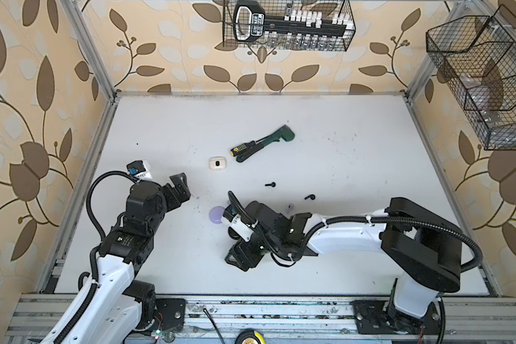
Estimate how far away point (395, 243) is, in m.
0.458
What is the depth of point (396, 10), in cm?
99.4
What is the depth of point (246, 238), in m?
0.755
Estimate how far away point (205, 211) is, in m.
0.926
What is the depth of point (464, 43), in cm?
88.4
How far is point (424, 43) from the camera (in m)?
0.889
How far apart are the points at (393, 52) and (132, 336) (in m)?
1.153
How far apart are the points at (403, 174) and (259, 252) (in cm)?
56.7
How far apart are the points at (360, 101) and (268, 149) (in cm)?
43.0
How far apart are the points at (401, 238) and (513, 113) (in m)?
0.549
